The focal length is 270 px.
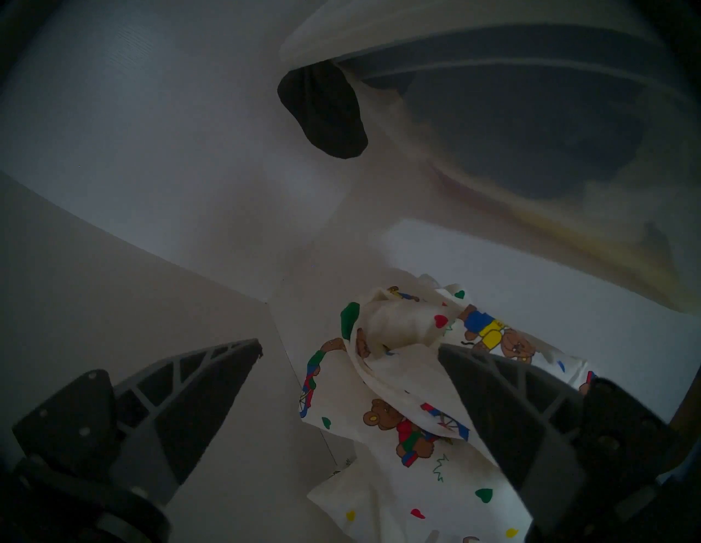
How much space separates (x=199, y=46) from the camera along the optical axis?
0.947ft

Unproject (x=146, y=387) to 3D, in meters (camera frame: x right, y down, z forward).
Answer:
(-0.057, 0.033, 0.066)

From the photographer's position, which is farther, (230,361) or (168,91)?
(168,91)

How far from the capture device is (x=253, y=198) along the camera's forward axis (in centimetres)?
42.3

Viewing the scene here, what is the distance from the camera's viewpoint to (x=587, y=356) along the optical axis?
17.5cm

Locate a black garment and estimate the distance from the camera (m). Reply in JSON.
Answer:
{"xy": [322, 110], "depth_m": 0.216}

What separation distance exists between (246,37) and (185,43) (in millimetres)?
83

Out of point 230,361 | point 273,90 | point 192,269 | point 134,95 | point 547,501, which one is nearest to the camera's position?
point 547,501

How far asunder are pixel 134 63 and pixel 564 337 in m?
0.55

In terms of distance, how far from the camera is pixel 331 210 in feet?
1.67

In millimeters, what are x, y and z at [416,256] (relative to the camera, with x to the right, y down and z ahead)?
(85, -17, 332)

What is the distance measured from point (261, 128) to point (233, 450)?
0.41 metres

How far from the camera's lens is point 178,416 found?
0.209 feet

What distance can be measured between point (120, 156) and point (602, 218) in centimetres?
54.2

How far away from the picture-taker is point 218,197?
39.4 cm

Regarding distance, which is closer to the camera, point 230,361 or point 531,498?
point 531,498

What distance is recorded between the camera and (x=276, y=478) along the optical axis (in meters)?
0.22

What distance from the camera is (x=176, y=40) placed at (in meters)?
0.27
